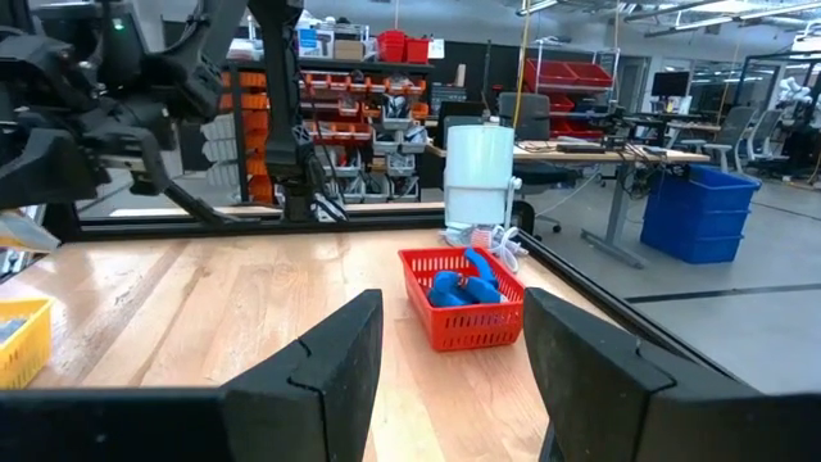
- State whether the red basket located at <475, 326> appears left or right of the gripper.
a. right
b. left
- a
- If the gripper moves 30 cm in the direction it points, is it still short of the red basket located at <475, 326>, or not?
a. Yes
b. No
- b
